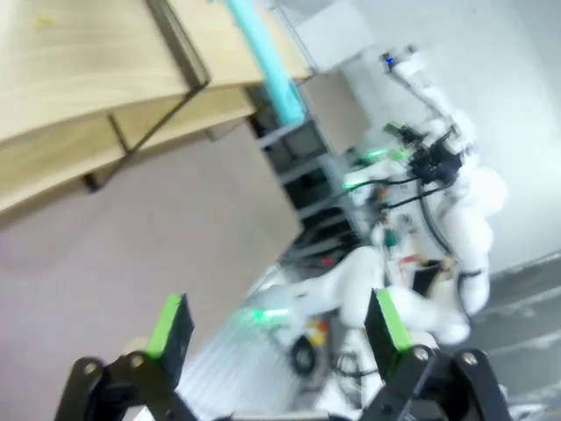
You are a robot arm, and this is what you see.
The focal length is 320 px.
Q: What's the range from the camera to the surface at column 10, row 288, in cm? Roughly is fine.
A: 37 centimeters.
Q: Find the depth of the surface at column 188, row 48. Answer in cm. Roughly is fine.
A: 35 centimeters.
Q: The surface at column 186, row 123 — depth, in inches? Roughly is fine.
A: 23 inches.
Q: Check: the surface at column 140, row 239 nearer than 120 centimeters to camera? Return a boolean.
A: True
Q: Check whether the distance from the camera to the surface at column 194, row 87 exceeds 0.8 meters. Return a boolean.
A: False
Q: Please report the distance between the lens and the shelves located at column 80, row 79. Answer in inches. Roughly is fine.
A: 9 inches.
